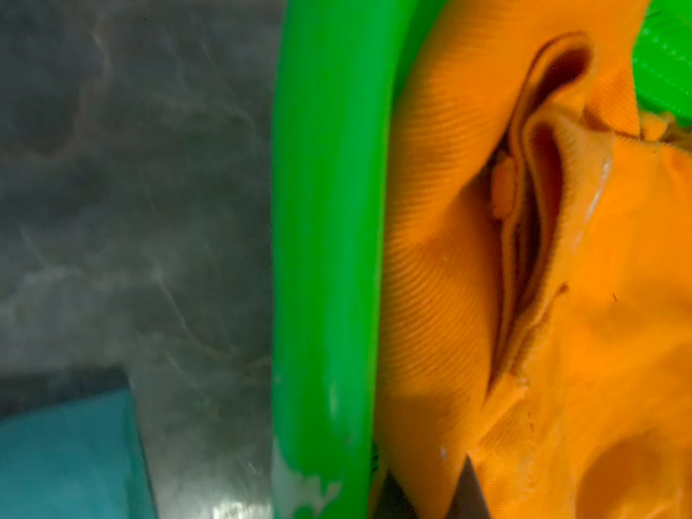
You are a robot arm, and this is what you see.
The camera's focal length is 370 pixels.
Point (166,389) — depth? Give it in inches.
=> 6 inches
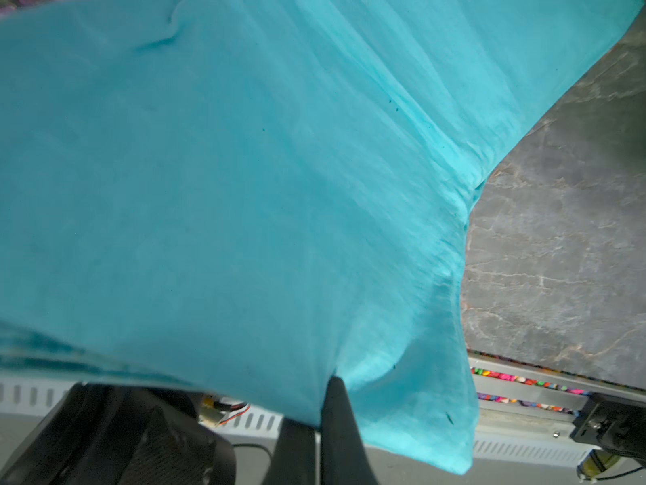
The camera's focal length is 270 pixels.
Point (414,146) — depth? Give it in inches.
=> 7 inches
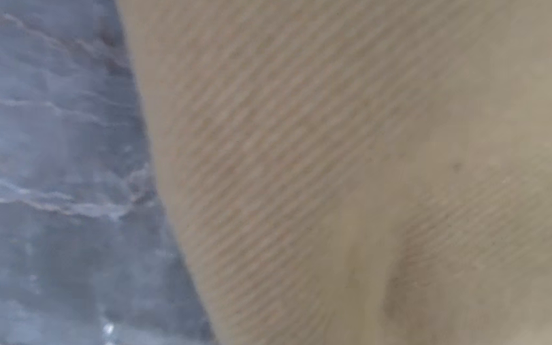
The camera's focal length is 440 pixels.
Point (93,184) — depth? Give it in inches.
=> 4 inches
